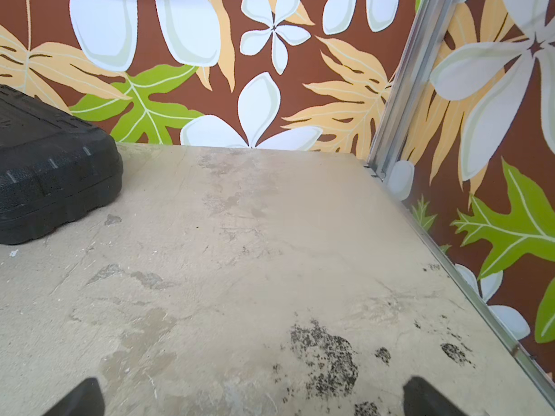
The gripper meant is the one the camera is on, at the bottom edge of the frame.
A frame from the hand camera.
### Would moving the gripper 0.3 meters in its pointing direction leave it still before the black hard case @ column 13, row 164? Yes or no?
No

